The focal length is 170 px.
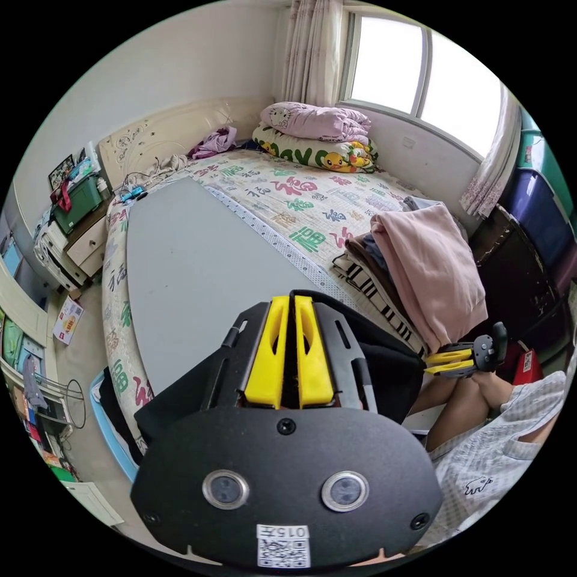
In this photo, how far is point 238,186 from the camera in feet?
2.610

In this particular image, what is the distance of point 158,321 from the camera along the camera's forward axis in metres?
0.367

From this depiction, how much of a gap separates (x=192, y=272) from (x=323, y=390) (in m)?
0.512

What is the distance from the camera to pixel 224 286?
0.434 m

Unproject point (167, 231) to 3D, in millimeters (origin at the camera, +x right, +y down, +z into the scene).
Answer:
(-521, -266, 569)

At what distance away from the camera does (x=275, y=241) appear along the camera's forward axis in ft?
1.775

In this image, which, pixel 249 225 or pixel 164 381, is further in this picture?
pixel 249 225

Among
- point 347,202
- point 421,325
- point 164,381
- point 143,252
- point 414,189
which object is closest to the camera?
point 164,381

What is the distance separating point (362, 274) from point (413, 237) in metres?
0.178

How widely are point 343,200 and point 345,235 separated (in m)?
0.307

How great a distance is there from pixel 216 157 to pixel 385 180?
152.7 cm

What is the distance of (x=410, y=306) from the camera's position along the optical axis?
38.2 centimetres

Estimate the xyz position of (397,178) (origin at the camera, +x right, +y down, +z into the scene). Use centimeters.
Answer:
(99.2, -107.4, 116.3)

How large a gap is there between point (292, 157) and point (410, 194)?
98.3 centimetres

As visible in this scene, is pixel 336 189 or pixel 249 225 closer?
pixel 249 225

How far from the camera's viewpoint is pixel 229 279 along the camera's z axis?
44.9cm

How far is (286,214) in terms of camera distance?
638 millimetres

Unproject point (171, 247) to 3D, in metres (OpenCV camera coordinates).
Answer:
(-0.439, -0.172, 0.515)

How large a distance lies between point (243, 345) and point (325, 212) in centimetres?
71.3

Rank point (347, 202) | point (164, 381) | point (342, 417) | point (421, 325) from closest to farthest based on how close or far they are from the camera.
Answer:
point (342, 417)
point (164, 381)
point (421, 325)
point (347, 202)

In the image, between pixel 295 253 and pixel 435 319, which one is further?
pixel 295 253

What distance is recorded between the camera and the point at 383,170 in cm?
121.4

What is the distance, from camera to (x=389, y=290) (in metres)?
0.432
